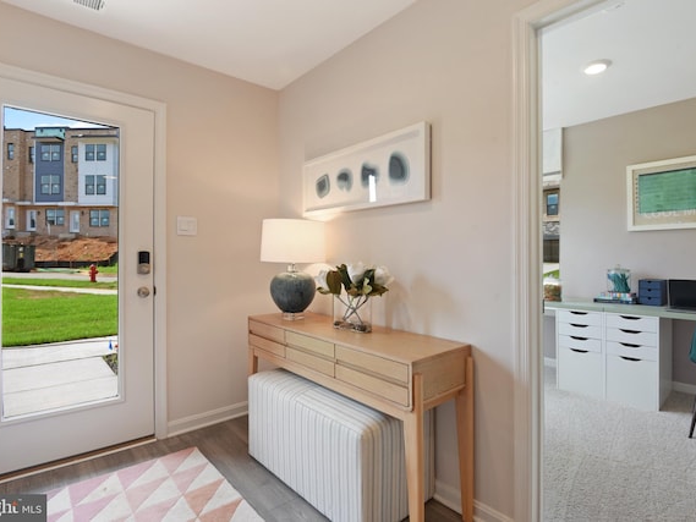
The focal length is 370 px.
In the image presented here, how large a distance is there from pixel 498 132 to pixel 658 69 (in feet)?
6.43

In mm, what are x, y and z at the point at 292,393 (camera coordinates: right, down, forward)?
(-273, 658, 1854)

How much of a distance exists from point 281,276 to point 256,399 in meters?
0.70

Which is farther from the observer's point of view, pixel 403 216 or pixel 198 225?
pixel 198 225

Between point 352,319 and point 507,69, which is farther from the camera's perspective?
point 352,319

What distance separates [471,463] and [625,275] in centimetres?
255

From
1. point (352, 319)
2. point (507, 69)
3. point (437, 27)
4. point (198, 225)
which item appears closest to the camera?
point (507, 69)

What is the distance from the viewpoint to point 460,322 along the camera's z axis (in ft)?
5.47

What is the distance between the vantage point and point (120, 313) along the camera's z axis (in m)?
2.23

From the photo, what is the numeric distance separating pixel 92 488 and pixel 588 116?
445 cm

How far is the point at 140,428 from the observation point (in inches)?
90.2

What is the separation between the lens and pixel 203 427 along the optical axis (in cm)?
250

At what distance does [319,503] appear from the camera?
1628 mm

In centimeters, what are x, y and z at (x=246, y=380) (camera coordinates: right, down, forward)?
(-74, 88, 273)

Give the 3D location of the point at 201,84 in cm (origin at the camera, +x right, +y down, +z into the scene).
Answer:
(-99, -119, 252)

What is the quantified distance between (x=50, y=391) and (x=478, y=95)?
2.65 m

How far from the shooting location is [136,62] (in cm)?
229

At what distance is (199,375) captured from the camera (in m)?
2.52

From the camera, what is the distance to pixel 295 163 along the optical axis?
2717mm

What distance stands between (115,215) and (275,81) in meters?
1.44

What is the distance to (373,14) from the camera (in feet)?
6.47

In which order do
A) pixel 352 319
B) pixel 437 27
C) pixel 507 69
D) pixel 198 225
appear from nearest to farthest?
pixel 507 69, pixel 437 27, pixel 352 319, pixel 198 225
